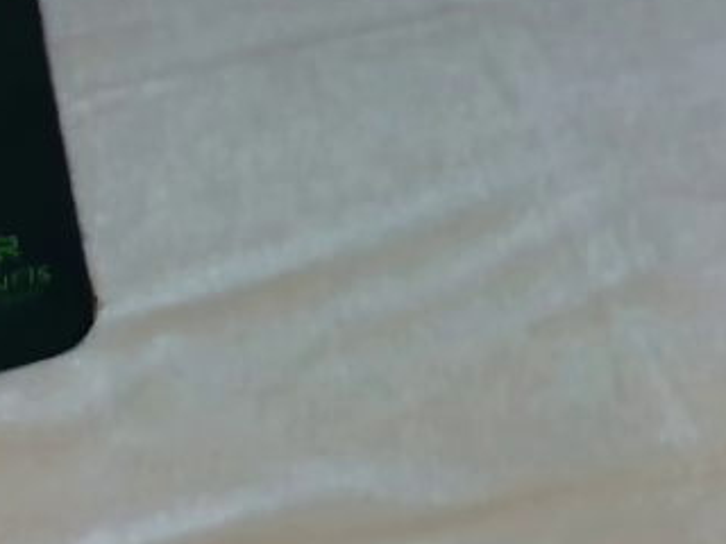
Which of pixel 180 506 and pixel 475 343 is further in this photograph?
pixel 475 343

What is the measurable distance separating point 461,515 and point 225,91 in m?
0.242

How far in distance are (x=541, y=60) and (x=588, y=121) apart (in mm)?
45

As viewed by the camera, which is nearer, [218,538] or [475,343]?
[218,538]

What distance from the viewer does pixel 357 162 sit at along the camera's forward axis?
1.827ft

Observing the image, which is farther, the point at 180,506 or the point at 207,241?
the point at 207,241

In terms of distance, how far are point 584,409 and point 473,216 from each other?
10.1cm

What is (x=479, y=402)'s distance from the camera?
1.523ft

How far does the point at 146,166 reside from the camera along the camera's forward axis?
22.33 inches

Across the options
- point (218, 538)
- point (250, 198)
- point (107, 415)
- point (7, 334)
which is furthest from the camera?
point (250, 198)

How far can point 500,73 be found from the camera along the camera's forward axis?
0.588 meters

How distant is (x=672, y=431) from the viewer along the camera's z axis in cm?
44.8

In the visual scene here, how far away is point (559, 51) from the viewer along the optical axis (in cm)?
59.4

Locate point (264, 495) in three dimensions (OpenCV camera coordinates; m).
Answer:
(-0.032, 0.073, 0.447)

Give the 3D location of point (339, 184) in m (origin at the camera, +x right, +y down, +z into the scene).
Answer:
(-0.009, -0.035, 0.548)

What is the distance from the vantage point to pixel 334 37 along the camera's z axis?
2.022ft

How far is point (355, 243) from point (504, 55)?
0.127 m

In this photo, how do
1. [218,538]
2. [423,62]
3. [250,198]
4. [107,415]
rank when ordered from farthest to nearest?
[423,62], [250,198], [107,415], [218,538]

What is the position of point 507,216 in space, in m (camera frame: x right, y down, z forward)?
(0.055, -0.021, 0.526)

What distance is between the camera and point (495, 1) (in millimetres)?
624

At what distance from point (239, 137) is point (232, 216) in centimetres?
4.8

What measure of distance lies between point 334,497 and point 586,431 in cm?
8.6

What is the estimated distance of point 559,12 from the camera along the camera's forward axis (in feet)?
2.010
